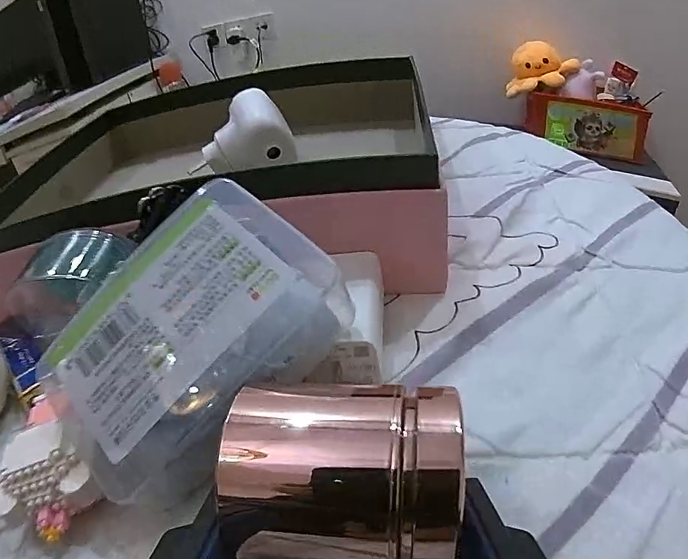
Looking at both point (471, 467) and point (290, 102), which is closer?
point (471, 467)

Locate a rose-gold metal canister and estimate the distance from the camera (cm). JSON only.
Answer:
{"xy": [346, 467], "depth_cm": 8.9}

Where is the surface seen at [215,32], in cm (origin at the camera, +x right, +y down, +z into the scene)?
(-40.2, -82.0, 131.0)

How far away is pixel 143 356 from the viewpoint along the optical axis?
0.381ft

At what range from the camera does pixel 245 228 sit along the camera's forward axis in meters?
0.13

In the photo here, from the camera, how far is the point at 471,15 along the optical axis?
1.14m

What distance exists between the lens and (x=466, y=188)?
25.7 cm

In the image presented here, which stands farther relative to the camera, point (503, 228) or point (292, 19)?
point (292, 19)

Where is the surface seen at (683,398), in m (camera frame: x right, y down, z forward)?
(0.120, 0.035, 0.126)

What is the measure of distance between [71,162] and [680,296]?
0.42m

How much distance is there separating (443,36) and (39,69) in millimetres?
1365

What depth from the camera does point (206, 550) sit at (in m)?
0.08

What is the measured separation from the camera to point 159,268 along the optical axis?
0.13 meters

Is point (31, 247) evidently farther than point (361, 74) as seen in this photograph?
No

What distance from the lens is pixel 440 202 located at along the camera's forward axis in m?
0.17

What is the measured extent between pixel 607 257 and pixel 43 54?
5.866 feet

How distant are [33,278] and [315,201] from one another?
0.12 meters

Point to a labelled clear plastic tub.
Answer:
[189,324]

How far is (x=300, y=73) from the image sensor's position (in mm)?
357
